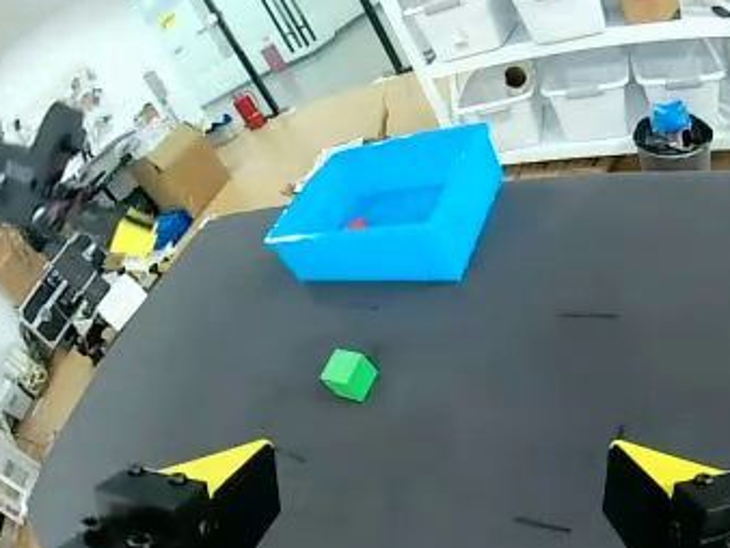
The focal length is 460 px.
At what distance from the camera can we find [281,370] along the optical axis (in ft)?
1.494

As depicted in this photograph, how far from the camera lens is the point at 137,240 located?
13.66 inches

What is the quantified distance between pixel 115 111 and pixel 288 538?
196.78 inches

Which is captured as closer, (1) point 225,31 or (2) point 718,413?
(2) point 718,413

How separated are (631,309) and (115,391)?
2.303 ft

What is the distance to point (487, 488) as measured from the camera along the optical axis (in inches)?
10.35

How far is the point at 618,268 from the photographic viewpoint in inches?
12.79

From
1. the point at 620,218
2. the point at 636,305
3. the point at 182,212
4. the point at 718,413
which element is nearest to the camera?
the point at 718,413

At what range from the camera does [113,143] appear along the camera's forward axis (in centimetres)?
377.5

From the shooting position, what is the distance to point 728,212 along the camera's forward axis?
0.296 metres

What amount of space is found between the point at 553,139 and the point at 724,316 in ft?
4.659

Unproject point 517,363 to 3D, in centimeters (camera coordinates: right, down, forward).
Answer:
(11.0, 6.6, 31.8)

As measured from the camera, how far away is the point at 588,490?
225 mm

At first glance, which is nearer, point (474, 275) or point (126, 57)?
point (474, 275)

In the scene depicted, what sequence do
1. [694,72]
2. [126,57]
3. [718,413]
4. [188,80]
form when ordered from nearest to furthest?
[718,413], [694,72], [126,57], [188,80]

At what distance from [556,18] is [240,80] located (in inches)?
153.93

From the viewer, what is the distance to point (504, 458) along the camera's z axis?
0.892ft

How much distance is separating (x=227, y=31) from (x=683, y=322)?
15.172ft

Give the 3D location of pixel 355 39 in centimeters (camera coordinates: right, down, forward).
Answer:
(-16.1, -197.0, 351.6)

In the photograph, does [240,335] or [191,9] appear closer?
[240,335]

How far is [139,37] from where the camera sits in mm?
4113

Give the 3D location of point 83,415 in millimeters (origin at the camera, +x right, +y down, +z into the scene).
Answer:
(-498, 228, 650)

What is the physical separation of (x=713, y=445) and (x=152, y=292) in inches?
33.89
